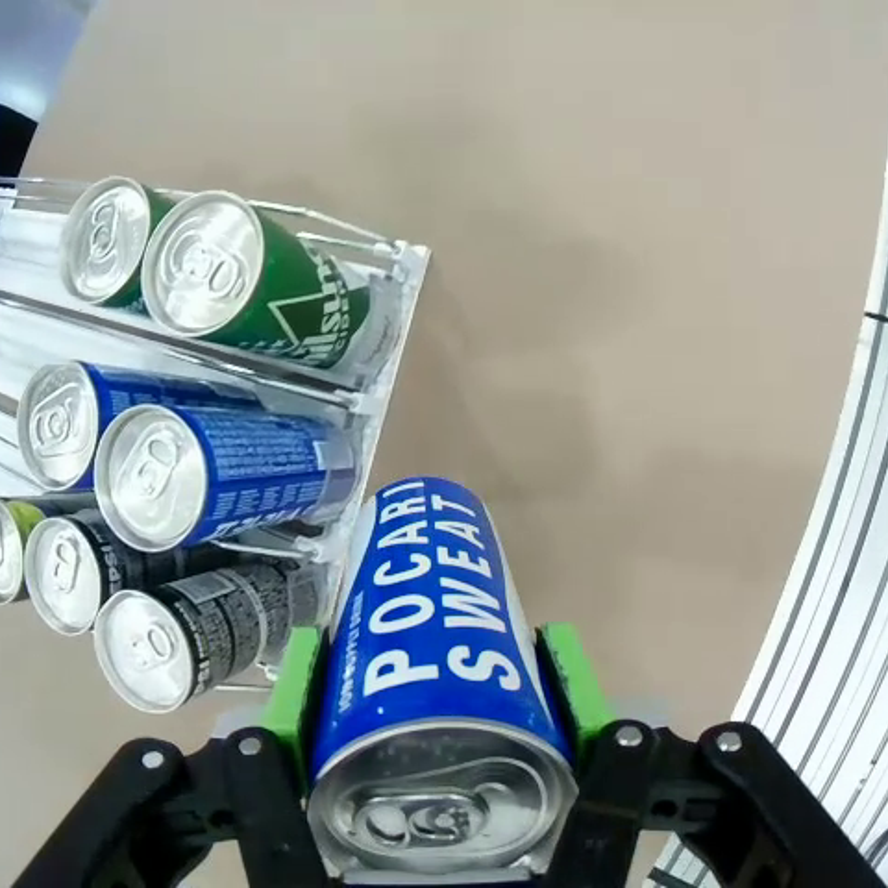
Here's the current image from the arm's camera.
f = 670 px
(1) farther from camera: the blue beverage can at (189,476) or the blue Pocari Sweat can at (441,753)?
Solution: My answer is the blue beverage can.
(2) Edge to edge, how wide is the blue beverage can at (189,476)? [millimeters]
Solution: Maybe 47 millimeters.
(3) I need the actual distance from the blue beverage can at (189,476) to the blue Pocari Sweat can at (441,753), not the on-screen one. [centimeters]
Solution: My estimate is 14.7 centimeters.
